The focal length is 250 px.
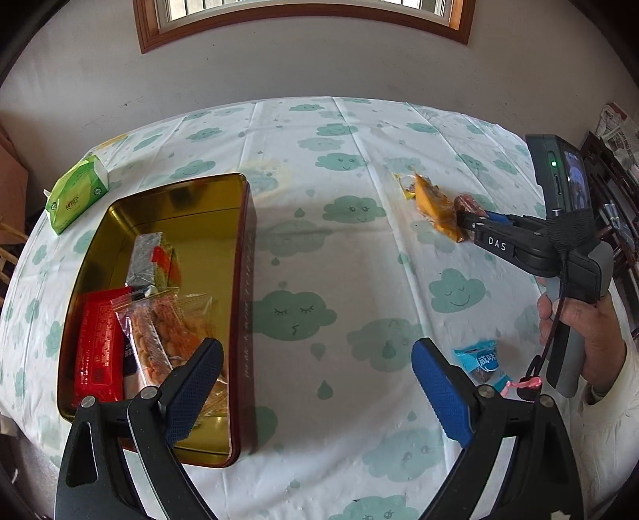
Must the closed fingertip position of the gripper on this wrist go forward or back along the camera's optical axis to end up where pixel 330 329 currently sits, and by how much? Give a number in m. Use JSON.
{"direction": "forward", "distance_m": 0.059}

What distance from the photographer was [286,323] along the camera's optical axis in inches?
7.53

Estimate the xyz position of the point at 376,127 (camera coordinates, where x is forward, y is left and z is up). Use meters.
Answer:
(0.366, -0.102, 0.249)

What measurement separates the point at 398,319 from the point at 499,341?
4.28 inches

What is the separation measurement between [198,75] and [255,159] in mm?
997

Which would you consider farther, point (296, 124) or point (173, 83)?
point (173, 83)

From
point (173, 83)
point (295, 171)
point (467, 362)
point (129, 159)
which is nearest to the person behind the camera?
point (467, 362)

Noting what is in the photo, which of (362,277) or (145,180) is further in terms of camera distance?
(145,180)

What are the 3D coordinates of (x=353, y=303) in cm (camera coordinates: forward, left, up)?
(20.2, -2.9, -2.6)

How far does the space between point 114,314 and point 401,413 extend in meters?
0.245

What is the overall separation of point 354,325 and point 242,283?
93 millimetres

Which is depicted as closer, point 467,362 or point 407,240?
point 467,362

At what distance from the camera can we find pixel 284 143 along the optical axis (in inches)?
12.89

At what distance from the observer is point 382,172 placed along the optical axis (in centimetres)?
29.4

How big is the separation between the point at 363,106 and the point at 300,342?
0.477 metres

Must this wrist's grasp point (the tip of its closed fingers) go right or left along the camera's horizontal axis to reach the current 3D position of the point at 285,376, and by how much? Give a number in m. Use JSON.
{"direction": "left", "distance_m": 0.024}

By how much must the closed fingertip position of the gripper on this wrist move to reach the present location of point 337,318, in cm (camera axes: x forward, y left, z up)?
(6.4, -1.6, -0.2)

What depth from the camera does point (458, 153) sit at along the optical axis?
1.128ft

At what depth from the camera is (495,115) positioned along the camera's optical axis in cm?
94.1

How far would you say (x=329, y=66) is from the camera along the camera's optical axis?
2.683 ft

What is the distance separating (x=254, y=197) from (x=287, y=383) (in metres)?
0.200

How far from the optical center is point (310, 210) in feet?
0.837

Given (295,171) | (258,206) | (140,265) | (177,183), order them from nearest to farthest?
1. (140,265)
2. (177,183)
3. (258,206)
4. (295,171)

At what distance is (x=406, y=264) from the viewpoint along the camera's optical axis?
222 millimetres

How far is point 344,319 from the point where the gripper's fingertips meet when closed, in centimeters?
6.7

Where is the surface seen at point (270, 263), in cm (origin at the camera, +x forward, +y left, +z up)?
(22.0, 4.3, 0.8)

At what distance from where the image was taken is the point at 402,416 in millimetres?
153
